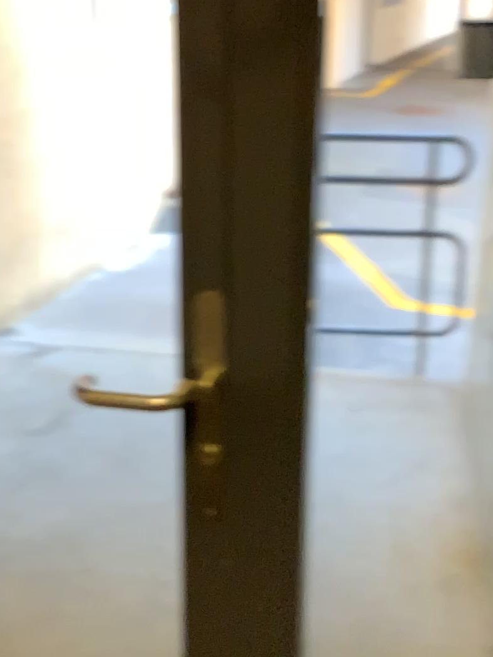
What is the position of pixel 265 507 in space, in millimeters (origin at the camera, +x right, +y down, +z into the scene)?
(23, 212, 1200)

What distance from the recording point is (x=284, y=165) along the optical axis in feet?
3.37

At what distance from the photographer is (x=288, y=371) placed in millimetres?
1142

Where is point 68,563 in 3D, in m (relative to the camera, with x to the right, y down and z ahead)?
(-0.46, 0.61, 2.60)

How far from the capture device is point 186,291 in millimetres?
1108

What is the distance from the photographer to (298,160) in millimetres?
1028

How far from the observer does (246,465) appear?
1173mm

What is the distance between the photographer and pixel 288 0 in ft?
3.19

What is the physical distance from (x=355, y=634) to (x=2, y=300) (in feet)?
6.90

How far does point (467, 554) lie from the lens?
2648 millimetres

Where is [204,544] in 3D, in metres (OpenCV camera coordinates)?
(-0.05, 0.26, 1.21)

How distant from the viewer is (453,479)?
280 centimetres

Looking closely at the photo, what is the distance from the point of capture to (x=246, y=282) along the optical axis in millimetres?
1086
